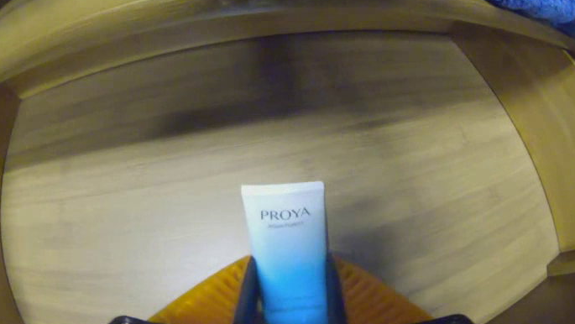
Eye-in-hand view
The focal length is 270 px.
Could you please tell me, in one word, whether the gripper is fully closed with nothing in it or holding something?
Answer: Holding
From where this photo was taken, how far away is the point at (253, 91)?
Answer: 0.203 metres
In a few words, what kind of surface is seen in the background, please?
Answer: A wooden surface with raised edges
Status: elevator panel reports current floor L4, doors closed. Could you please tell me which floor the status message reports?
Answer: The status message reports floor L4.
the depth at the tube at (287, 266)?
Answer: 0.124 metres
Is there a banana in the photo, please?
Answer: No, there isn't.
